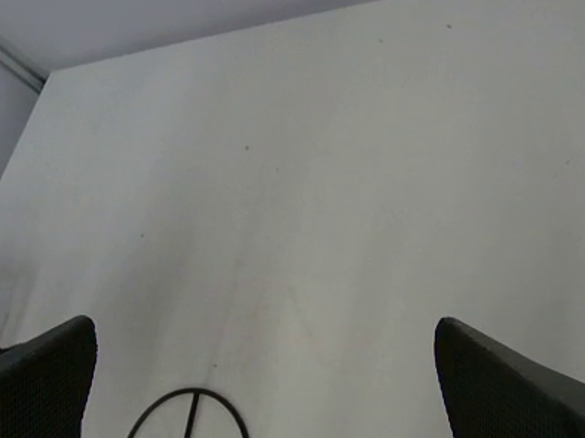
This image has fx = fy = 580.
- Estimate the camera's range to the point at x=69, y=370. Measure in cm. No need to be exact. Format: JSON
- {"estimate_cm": 12}
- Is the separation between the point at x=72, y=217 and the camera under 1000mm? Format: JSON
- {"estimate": true}
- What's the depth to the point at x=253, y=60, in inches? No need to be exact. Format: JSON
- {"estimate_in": 27}
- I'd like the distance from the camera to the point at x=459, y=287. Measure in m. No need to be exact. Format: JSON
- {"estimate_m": 0.44}
